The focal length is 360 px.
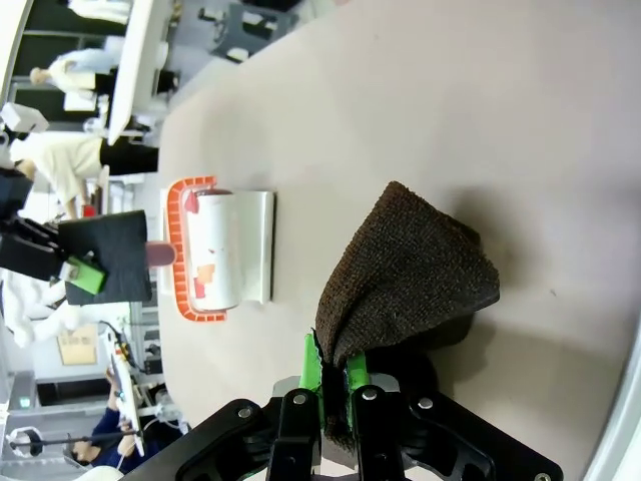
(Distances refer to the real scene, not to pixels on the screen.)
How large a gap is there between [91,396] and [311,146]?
6380 millimetres

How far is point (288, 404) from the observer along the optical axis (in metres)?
0.097

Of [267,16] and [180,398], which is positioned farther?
[267,16]

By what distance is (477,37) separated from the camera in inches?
6.81

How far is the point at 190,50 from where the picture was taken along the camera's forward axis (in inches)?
122.53

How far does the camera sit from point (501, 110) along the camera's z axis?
0.168 m

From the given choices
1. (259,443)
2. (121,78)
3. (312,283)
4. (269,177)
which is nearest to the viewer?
(259,443)

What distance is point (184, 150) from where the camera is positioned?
1.867 feet

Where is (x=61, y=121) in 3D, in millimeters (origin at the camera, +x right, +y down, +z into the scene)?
(-3900, -1895, 4317)

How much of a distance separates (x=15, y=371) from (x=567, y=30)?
21.764ft

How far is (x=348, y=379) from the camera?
0.376 ft

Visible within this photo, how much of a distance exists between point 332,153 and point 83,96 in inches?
189.40

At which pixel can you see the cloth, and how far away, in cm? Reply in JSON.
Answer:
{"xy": [407, 277], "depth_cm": 12.8}

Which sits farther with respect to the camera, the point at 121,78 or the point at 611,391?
the point at 121,78

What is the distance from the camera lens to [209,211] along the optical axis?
0.311 meters

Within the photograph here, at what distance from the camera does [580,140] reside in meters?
0.136

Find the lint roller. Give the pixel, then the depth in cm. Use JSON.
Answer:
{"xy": [216, 251], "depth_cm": 31.6}

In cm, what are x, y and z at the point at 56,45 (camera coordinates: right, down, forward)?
(-420.8, -322.0, 408.3)
